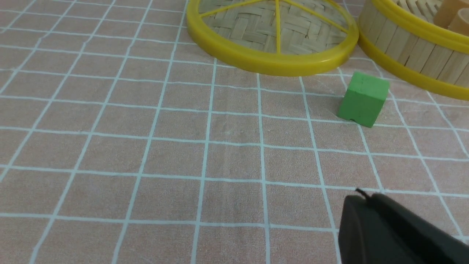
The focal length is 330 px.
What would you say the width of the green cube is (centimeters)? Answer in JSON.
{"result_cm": 3.5}
